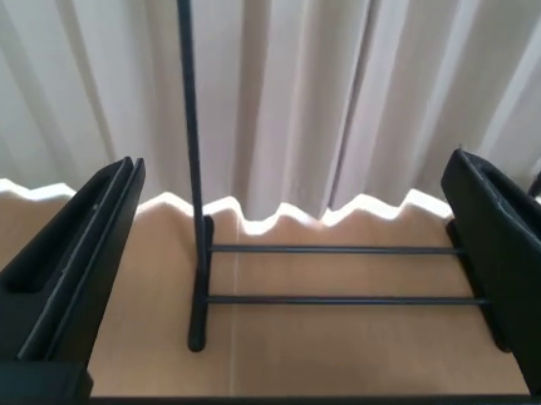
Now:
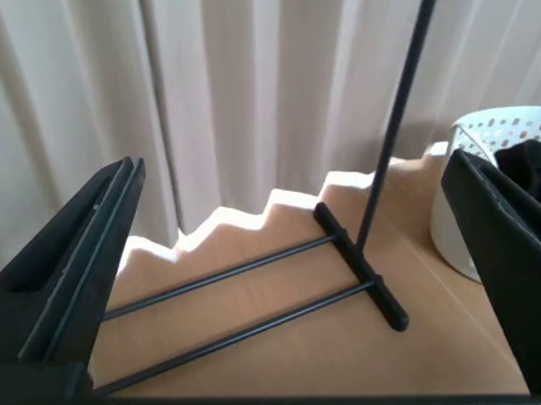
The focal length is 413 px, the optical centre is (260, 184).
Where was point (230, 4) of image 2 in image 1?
[437, 23]
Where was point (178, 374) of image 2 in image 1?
[297, 309]
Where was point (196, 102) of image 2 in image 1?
[379, 97]
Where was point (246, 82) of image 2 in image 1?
[427, 90]
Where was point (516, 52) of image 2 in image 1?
out of view
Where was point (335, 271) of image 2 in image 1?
[452, 280]
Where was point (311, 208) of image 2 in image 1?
[445, 219]
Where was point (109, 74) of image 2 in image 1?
[323, 59]
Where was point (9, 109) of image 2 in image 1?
[245, 68]
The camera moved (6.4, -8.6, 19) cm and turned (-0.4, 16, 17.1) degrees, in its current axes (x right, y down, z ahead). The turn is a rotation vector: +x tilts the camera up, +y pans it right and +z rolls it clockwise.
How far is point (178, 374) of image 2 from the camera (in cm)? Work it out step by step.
Match in image 1: (297, 309)
Lens distortion: small
Without the rotation = (297, 309) rotated by (0.4, -16, -17.1) degrees = (218, 307)
Shift in y = 307 - 374 = -67 px
Pixels from centre = 307 - 184 = 123 px
Depth = (focal length × move down - pixels from centre × move ahead) / shift = (413 × (-8.6) - 123 × 19) / (-67) = (-3551.8 - 2337) / (-67) = -5888.8 / (-67) = 87.9 cm
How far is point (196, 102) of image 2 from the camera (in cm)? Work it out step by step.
Match in image 1: (379, 97)
Lens distortion: small
Without the rotation = (379, 97) rotated by (0.4, -16, -17.1) degrees = (232, 83)
Shift in x = 232 - 196 = 36 px
Pixels from centre = 232 - 260 = -28 px
Depth = (focal length × move right - pixels from centre × move ahead) / shift = (413 × 6.4 - (-28) × 19) / 36 = (2643.2 - (-532)) / 36 = 3175.2 / 36 = 88.2 cm
